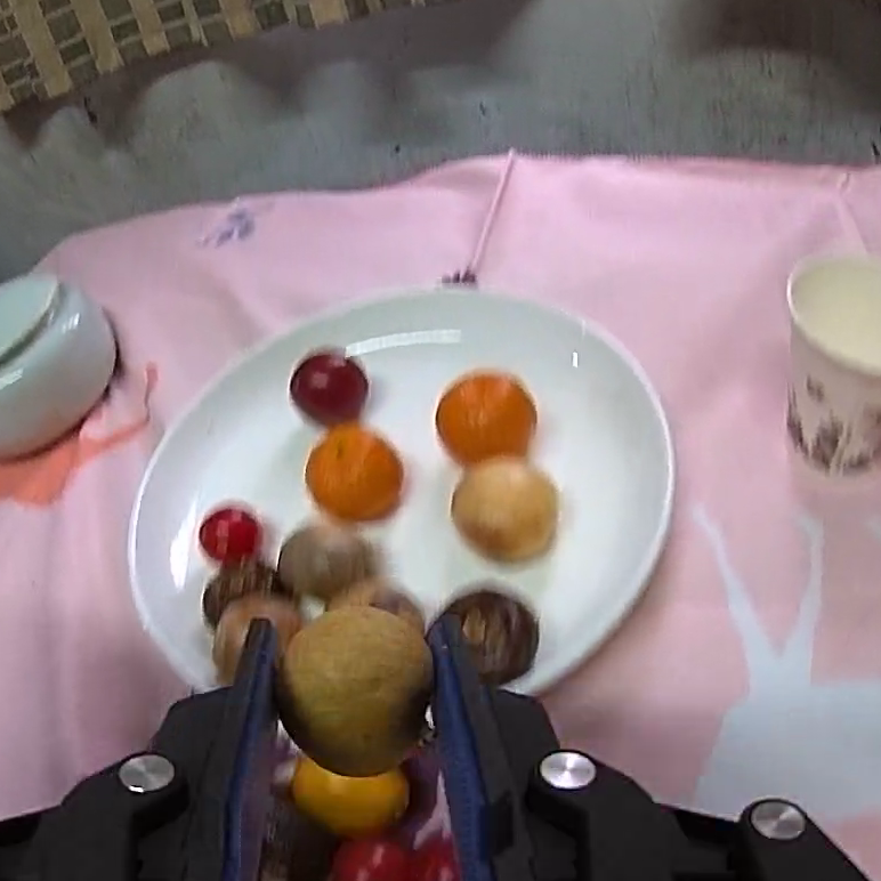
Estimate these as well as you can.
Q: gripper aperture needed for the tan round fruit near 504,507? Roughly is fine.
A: 2 inches
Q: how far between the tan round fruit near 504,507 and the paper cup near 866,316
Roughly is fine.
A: 7 inches
